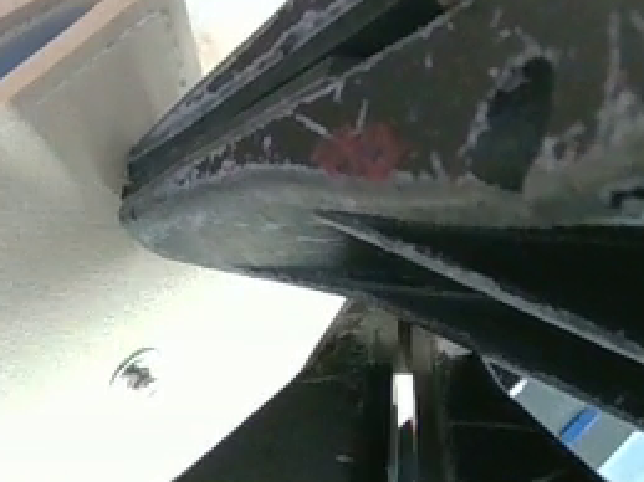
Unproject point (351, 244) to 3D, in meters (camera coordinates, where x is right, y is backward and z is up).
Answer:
(0.003, -0.109, 0.000)

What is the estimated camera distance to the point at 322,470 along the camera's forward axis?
85 mm

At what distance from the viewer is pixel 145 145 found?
0.120m

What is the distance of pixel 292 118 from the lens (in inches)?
3.48

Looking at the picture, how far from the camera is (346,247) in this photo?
0.359ft

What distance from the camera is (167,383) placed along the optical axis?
0.152 meters

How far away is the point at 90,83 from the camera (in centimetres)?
11.5

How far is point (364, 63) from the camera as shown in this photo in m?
0.081

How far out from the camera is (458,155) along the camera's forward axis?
6.5 cm

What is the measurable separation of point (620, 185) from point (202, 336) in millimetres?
108

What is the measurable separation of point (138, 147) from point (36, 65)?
0.016m

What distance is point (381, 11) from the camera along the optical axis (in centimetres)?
8.2

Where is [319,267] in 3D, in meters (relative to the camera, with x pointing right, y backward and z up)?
(0.000, -0.119, -0.003)

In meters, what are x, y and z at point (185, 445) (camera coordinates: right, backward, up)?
(-0.020, -0.165, -0.031)
